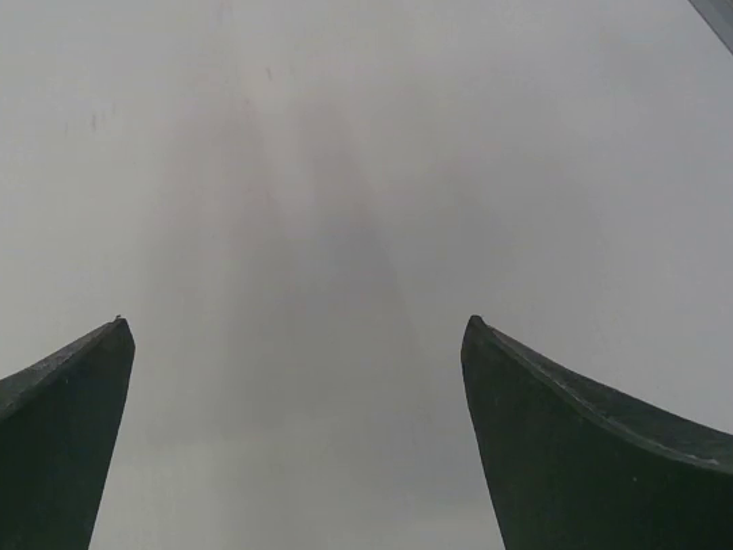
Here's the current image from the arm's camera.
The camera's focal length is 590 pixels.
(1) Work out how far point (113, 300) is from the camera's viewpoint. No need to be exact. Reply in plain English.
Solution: Roughly 237 millimetres from the viewpoint.
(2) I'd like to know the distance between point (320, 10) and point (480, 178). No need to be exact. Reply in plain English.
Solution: My estimate is 138 millimetres.
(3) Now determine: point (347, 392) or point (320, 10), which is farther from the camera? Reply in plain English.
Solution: Looks like point (320, 10).
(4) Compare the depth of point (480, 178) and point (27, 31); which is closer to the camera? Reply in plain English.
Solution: Point (480, 178) is closer to the camera.
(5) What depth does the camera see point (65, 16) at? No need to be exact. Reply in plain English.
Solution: The camera is 322 millimetres from point (65, 16).
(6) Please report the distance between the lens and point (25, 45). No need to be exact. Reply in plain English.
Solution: It's roughly 312 millimetres from the lens.
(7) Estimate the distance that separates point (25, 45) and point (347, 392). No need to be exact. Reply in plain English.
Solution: I'd say 273 millimetres.
